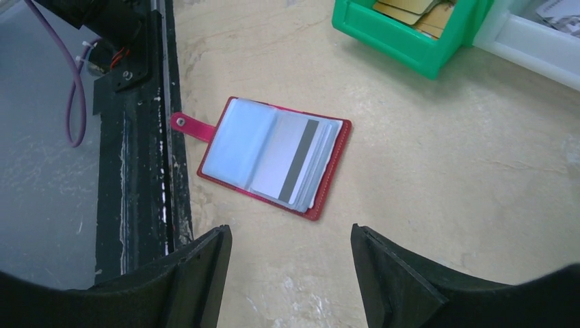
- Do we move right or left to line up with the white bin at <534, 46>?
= right
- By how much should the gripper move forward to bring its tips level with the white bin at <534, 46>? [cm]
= 13.1
